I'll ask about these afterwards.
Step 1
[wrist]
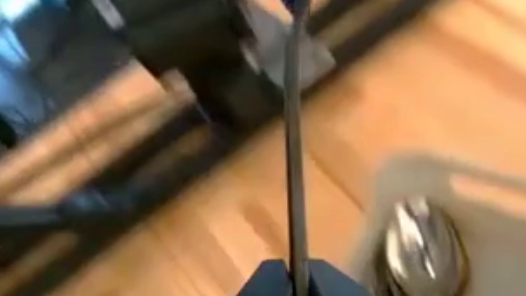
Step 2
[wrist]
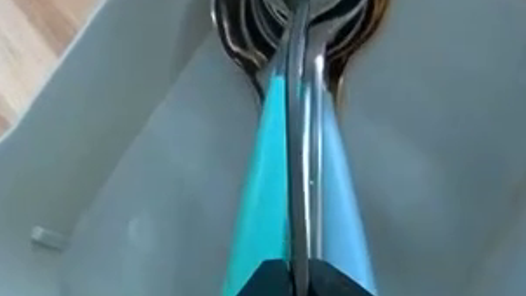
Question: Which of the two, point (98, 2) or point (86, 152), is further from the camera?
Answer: Point (98, 2)

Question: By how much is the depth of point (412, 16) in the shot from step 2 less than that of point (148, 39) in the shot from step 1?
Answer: 0.179 m

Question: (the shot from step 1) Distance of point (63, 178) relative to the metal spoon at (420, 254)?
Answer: Around 0.343 m

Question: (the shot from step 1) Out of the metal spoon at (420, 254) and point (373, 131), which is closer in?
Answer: The metal spoon at (420, 254)

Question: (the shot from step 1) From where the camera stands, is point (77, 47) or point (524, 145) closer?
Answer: Point (524, 145)

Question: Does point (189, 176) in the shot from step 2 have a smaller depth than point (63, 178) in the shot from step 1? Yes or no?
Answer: Yes

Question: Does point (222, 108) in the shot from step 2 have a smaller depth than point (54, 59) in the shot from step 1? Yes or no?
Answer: Yes

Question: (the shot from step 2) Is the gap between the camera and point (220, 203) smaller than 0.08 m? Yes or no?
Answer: No

